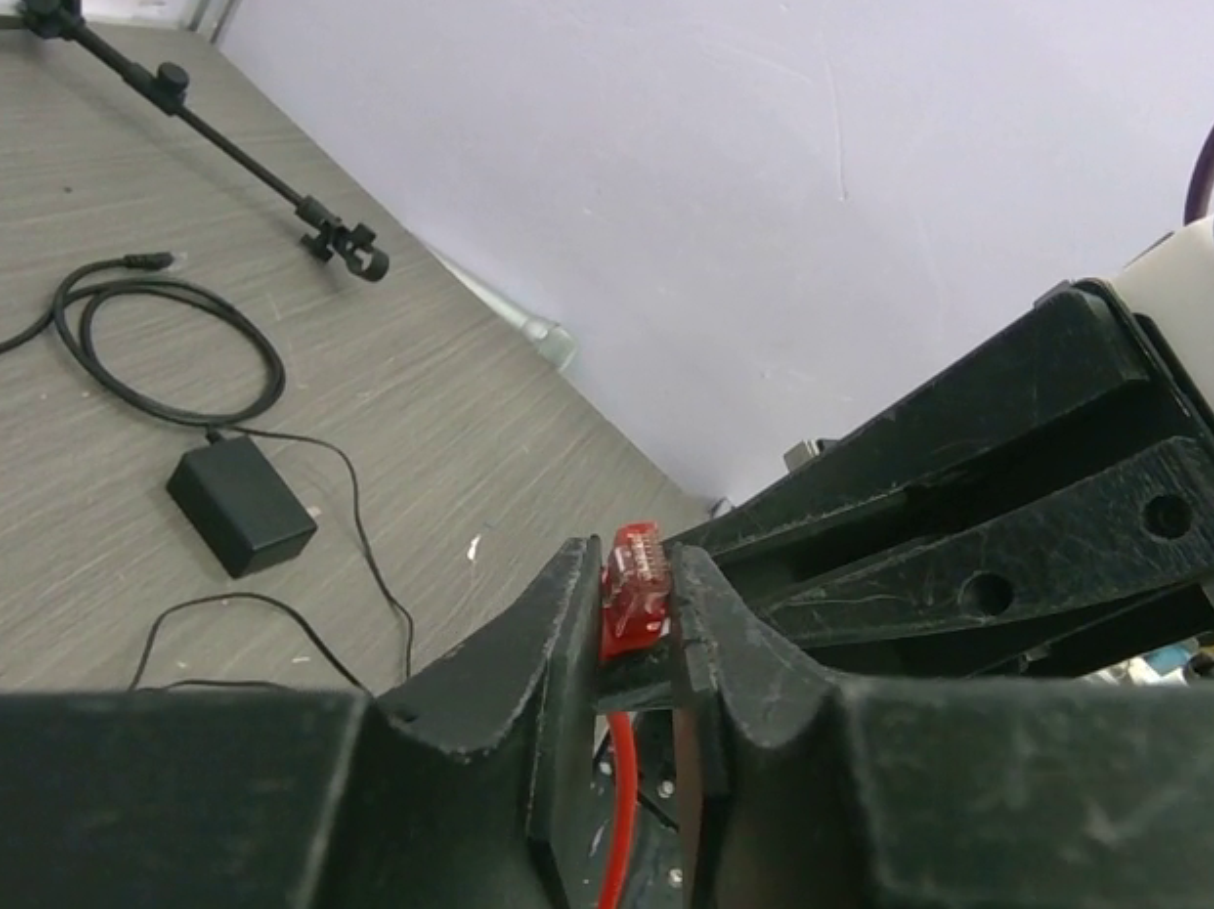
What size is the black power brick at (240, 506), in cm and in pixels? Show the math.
Actual span ≈ 7.8 cm
Edge pixels: (198, 449), (282, 562)
Apparent span = √((282 - 198)² + (562 - 449)²) = 141 px
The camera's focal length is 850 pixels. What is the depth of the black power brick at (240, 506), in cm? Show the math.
Distance = focal length × actual span / apparent span = 850 × 7.8 / 141 = 47.0 cm
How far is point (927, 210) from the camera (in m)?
0.74
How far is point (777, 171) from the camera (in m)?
0.77
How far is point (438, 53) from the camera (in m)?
0.81
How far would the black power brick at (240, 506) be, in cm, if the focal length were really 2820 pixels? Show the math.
Distance = focal length × actual span / apparent span = 2820 × 7.8 / 141 = 156.0 cm
